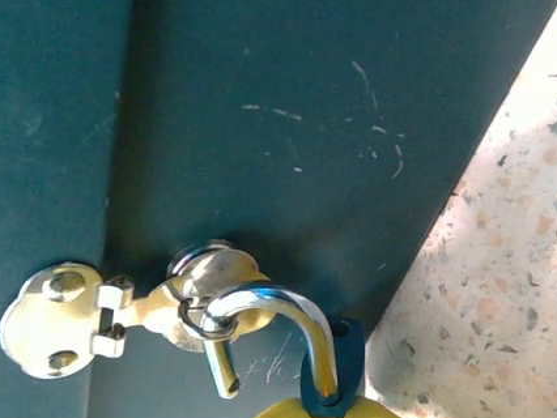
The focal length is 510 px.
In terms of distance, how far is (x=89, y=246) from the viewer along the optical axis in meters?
0.069

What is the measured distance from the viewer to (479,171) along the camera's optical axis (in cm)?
8.7

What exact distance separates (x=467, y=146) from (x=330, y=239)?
0.092 ft

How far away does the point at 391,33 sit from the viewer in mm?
66

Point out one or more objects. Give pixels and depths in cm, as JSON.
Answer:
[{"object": "padlock", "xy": [347, 367], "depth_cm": 8.9}, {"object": "hasp", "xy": [101, 318], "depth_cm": 7.5}]

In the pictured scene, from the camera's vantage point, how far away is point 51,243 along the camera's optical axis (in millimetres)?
66

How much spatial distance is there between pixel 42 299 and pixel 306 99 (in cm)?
4.3

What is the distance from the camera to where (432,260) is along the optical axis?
0.317ft

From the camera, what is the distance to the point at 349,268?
93 mm

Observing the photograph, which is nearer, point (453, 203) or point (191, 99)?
point (191, 99)

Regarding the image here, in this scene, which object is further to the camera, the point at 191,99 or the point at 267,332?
the point at 267,332

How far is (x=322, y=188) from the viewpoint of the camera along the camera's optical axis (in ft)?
0.256

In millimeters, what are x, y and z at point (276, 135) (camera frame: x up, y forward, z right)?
(10, 70, 0)

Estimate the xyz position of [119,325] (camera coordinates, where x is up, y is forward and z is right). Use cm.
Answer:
(-1.7, 7.6, -2.3)

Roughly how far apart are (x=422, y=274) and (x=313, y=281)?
0.077ft

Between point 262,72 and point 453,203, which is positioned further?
point 453,203

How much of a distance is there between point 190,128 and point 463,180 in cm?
5.1

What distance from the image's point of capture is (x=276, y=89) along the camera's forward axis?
0.215ft
